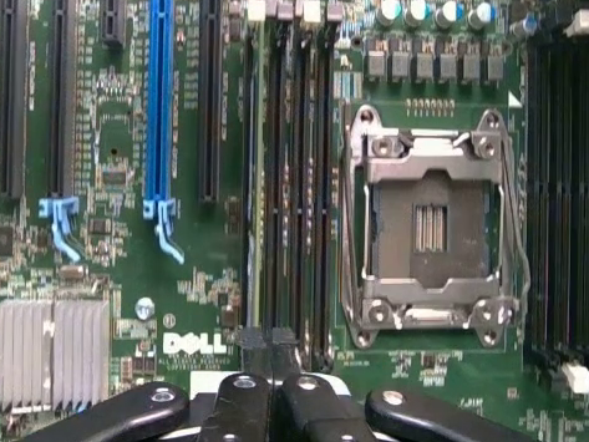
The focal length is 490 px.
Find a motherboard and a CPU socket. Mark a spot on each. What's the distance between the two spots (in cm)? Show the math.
Motherboard: at (188, 122), depth ~ 21.0 cm
CPU socket: at (430, 218), depth ~ 21.2 cm
Gap in the image plane ~ 11.2 cm
Depth gap = 21.2 - 21.0 = 0.2 cm
Total distance = sqrt(gap in the image plane**2 + depth gap**2) = sqrt(11.2**2 + 0.2**2) = 11.2 cm
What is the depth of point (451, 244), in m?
0.212
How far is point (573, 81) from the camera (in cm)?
21.2
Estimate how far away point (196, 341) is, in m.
0.209
